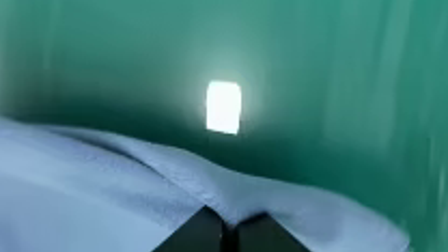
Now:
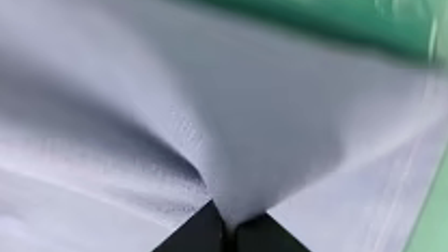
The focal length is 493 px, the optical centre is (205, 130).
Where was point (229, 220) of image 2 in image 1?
on the gripper
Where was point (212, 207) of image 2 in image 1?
on the gripper
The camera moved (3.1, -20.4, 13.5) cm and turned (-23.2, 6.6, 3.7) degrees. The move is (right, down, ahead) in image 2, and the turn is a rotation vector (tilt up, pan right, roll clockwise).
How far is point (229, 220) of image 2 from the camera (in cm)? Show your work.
Same point in image 1: it moves with the camera, so can't triangulate
Depth ≈ 15.0 cm
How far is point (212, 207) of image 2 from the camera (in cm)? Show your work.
Same point in image 1: it moves with the camera, so can't triangulate
Depth ≈ 15.4 cm
